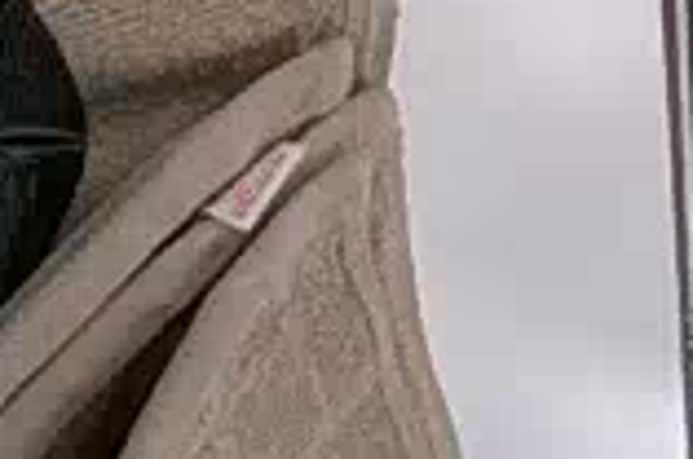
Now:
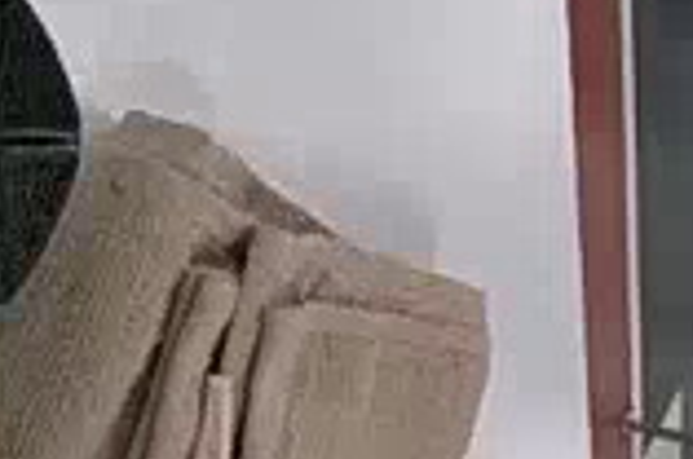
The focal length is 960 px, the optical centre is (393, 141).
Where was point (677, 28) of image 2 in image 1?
out of view
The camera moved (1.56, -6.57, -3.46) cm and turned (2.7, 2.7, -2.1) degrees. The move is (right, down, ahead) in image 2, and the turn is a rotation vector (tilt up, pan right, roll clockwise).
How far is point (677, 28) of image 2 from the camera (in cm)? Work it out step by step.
Same point in image 1: out of view, so can't triangulate
Estimated depth ≈ 368.7 cm
